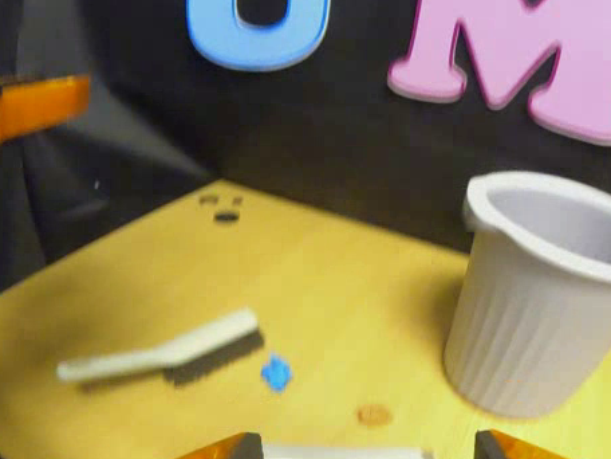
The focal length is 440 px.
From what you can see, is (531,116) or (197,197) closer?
(531,116)

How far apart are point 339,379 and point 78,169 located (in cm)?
65.2

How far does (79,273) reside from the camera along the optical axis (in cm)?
63.1

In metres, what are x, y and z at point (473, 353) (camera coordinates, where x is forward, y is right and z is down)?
(0.389, 0.167, 0.142)

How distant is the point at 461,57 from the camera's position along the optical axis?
483mm

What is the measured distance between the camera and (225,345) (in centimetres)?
48.2

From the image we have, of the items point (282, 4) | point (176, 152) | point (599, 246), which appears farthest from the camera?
point (176, 152)

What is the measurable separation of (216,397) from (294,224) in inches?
15.84

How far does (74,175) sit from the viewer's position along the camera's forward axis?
2.476ft

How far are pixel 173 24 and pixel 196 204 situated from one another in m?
0.388

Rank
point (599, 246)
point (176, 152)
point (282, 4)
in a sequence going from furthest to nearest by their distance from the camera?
point (176, 152), point (282, 4), point (599, 246)

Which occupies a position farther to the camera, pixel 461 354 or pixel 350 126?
pixel 350 126

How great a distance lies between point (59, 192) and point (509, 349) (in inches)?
33.05

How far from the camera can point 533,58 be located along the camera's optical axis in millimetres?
431

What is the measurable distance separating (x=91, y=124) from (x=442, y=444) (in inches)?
31.30

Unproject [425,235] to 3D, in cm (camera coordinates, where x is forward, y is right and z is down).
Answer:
(69.7, 20.1, 1.1)

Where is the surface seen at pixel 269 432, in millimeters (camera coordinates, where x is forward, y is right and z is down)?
(403, -44, 239)

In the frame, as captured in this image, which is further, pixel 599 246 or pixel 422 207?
pixel 422 207

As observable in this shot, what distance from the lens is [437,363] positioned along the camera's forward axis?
0.492 meters

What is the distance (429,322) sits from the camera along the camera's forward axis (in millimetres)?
557

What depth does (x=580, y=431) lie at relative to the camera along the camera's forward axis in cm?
36.8

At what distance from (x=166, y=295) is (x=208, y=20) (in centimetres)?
48.3

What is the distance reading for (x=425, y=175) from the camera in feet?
2.068
